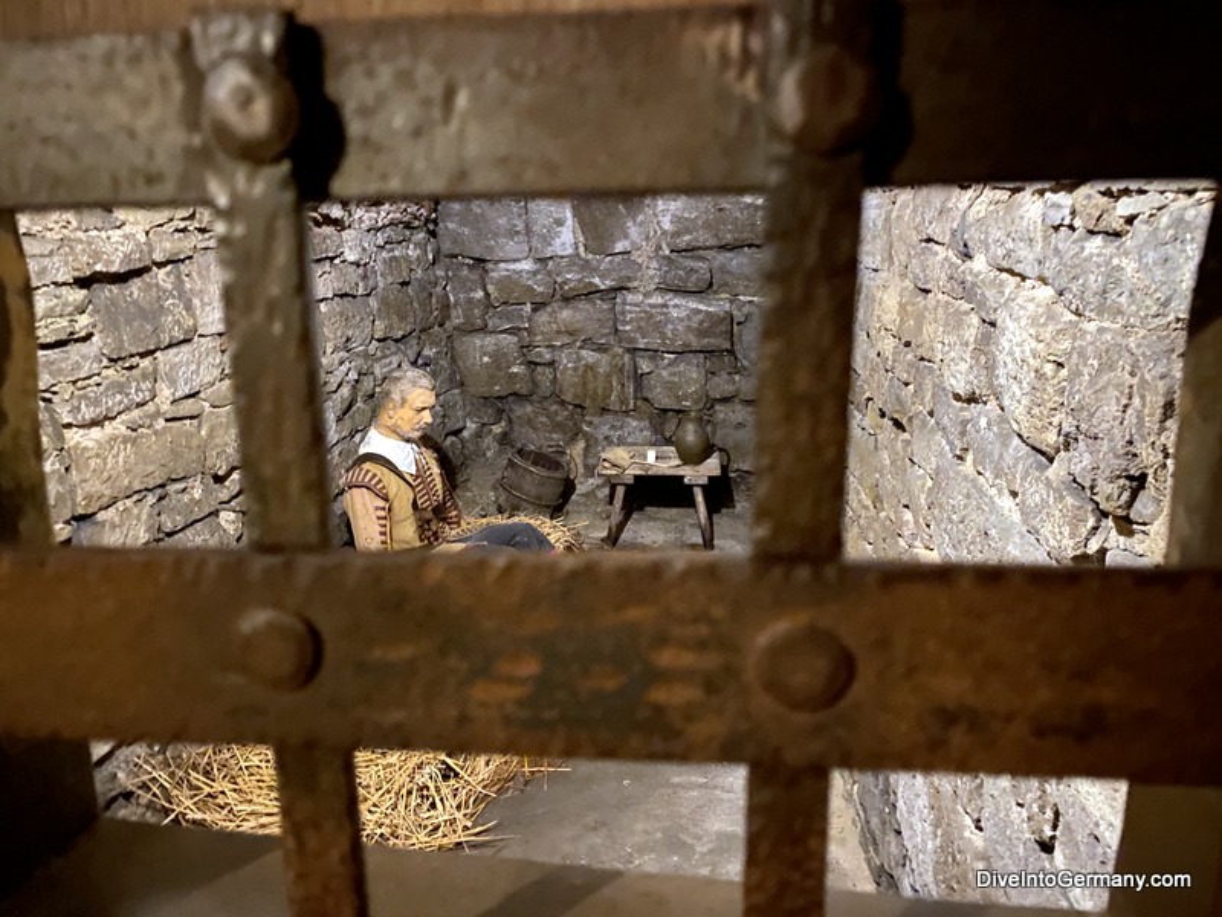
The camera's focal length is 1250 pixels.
From the viewpoint of this photo, the figurine of seated man is 4.17 metres away.
